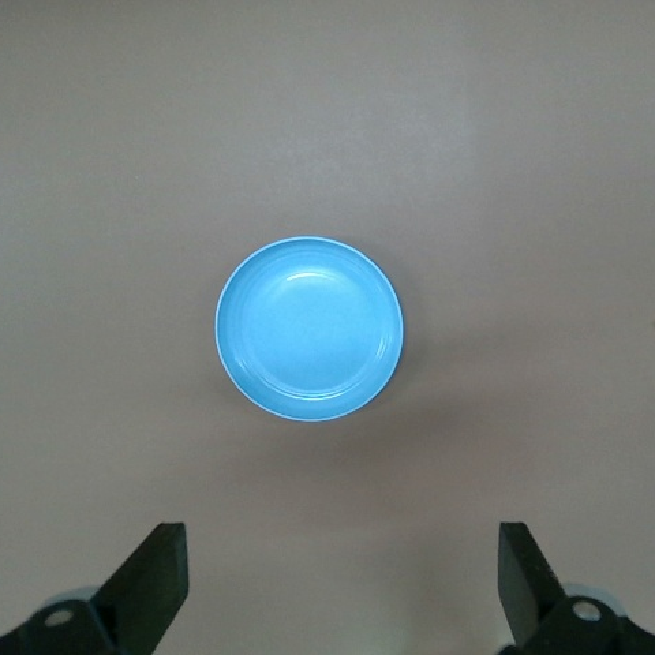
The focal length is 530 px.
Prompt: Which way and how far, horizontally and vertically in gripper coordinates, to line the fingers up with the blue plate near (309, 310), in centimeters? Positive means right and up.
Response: [-7, 5]

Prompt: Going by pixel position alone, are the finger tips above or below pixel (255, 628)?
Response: above

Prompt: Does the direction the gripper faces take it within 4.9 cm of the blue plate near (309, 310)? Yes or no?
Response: no

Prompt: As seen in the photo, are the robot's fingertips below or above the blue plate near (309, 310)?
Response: below

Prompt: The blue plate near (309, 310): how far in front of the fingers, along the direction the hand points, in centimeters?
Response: 42

